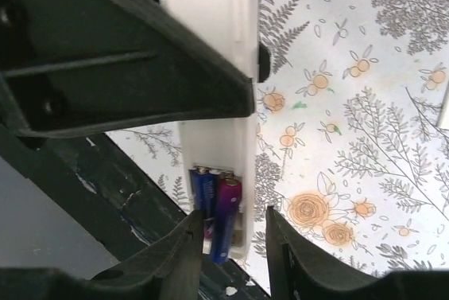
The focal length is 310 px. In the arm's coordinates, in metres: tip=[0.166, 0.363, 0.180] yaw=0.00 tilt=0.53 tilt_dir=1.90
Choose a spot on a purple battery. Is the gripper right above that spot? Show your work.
Purple battery: pixel (230, 188)
Spot straight below the gripper: (234, 216)
Offset right in the picture ≈ -0.001 m
Offset up in the picture ≈ 0.017 m
Picture right, in the arm's axes = (cos(yaw), sin(yaw)) = (cos(0.00), sin(0.00)) = (1.000, 0.000)
Picture up, in the arm's axes = (-sin(yaw), cos(yaw)) = (0.000, 1.000)
Move = offset right × picture right + offset up × picture up = -0.001 × (1.000, 0.000) + 0.017 × (0.000, 1.000) = (-0.001, 0.017) m
Target = tip + move = (0.166, 0.363) + (-0.001, 0.017) = (0.165, 0.380) m
Distance to move = √((-0.001)² + 0.017²) = 0.017 m
Lined up (within 0.02 m)? 0.017 < 0.02, so yes
